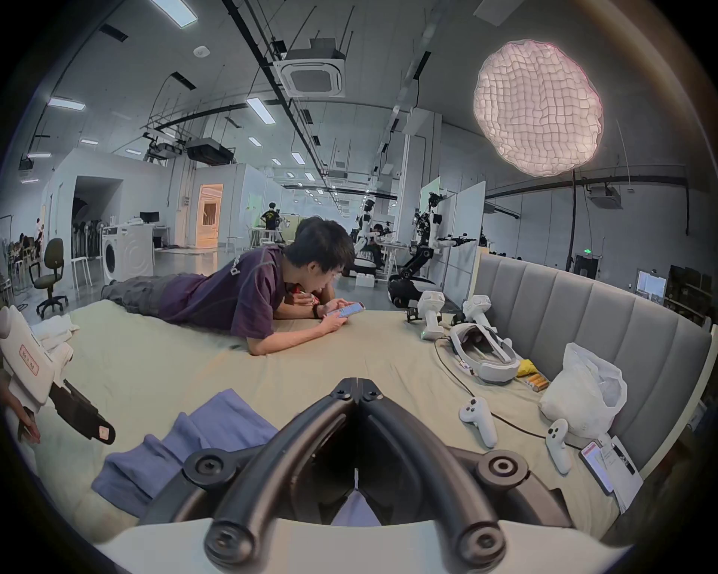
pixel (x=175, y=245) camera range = 508.7 cm
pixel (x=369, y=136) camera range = 614.0 cm
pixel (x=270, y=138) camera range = 562.3 cm
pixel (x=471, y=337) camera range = 72.6 cm
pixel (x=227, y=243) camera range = 555.9 cm
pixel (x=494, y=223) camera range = 739.3 cm
